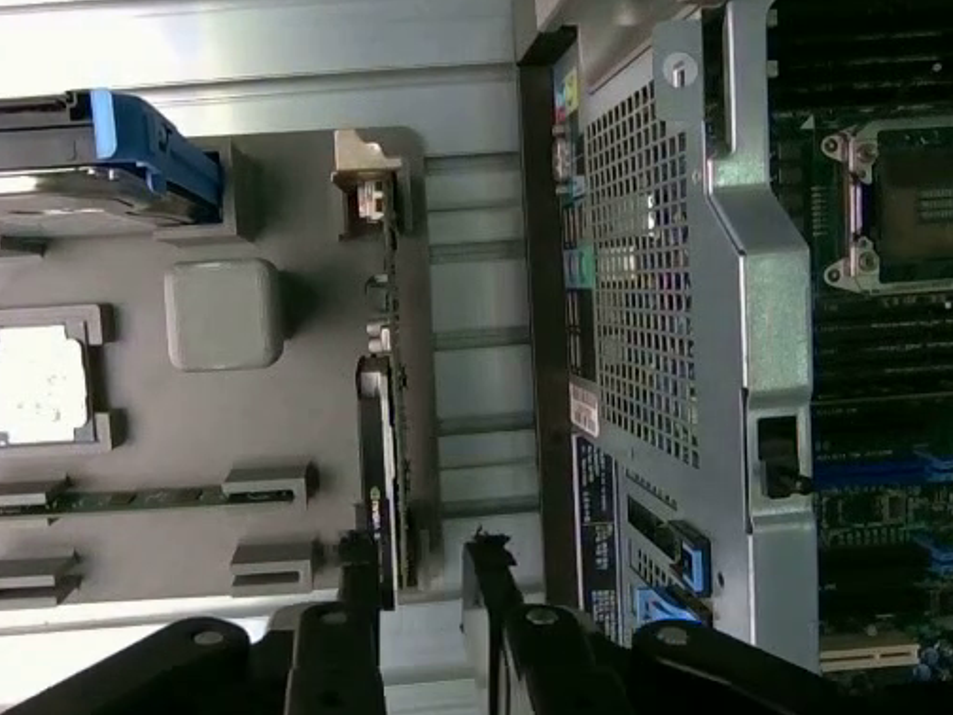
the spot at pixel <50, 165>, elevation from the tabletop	153 millimeters.
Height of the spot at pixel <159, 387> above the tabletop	0 millimeters.
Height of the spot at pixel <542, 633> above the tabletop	237 millimeters.
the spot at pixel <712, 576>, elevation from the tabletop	143 millimeters.
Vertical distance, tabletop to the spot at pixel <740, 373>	162 millimeters.
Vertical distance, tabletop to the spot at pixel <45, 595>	26 millimeters.
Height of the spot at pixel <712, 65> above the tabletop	147 millimeters.
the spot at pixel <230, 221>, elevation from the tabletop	42 millimeters.
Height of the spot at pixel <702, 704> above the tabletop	247 millimeters.
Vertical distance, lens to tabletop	337 millimeters.
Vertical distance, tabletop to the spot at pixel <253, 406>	0 millimeters.
